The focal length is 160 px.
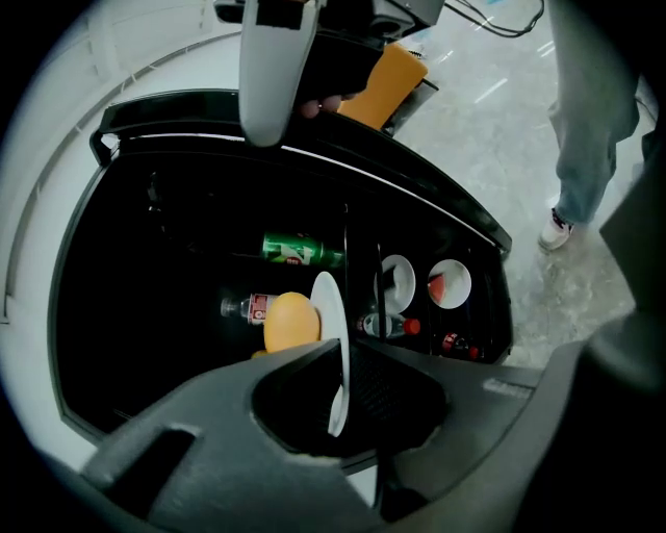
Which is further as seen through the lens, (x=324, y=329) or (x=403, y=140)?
(x=403, y=140)

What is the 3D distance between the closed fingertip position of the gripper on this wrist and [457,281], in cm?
45.9

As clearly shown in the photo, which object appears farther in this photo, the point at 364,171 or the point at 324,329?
the point at 364,171

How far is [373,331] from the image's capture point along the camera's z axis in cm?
35.0

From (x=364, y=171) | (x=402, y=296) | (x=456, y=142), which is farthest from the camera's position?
(x=456, y=142)

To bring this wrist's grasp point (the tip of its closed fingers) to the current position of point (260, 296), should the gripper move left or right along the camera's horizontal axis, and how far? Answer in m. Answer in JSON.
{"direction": "left", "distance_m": 0.153}

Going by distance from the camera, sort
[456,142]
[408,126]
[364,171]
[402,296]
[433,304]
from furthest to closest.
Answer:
[408,126]
[456,142]
[433,304]
[402,296]
[364,171]

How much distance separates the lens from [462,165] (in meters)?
0.590

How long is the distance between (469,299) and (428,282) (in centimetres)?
14.7

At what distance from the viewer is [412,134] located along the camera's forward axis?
90.3 cm

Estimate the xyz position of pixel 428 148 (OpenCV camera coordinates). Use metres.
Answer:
(0.598, -0.750, 0.785)

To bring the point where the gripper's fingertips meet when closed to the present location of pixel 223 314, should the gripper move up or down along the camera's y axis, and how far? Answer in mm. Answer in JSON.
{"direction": "down", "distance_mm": 44}

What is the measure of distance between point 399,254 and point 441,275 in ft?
0.618

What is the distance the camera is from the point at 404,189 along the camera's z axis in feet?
0.685

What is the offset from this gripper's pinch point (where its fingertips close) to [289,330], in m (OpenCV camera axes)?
(-0.050, 0.009, 0.028)

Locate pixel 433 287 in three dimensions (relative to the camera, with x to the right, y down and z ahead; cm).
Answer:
(30.2, 7.2, 43.5)

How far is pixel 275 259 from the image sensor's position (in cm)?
27.4

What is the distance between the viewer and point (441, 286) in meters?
0.434

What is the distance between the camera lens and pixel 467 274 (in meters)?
0.367

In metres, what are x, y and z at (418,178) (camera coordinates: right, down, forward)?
(0.120, -0.123, 0.193)

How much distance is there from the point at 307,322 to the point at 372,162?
0.635 feet

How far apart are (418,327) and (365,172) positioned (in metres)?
0.285

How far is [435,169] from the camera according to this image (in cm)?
19.2

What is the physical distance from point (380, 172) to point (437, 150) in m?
0.968

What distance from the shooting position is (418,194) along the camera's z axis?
8.52 inches

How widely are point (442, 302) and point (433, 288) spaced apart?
2.09 inches

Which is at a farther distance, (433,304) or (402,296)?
(433,304)
